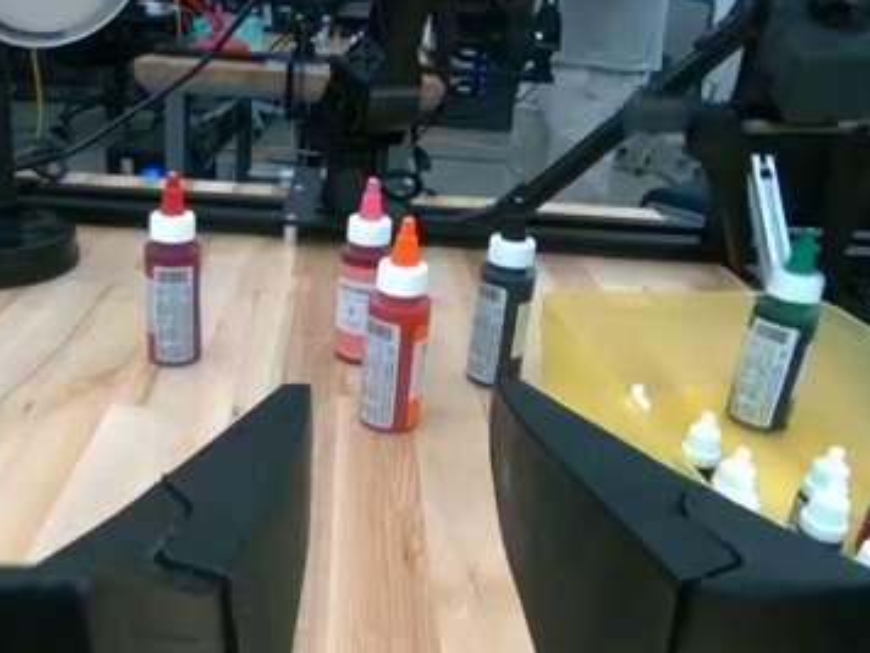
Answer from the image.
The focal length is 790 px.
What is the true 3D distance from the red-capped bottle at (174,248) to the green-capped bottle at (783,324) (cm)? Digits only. 35.4
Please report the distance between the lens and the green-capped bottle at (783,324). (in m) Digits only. 0.442
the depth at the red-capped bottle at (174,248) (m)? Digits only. 0.480
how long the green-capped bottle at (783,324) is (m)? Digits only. 0.117
